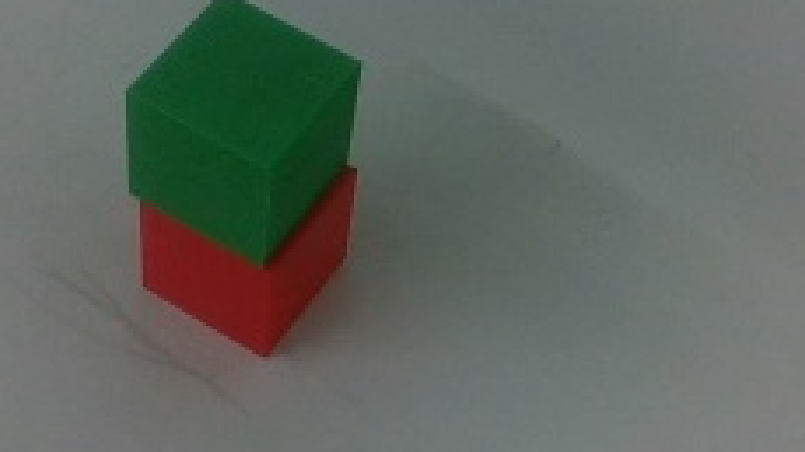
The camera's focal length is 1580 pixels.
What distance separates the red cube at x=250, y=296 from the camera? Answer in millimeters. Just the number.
494
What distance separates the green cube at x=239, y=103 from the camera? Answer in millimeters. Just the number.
450
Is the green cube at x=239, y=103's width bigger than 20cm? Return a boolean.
false
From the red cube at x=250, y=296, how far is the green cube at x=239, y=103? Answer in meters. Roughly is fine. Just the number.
0.07
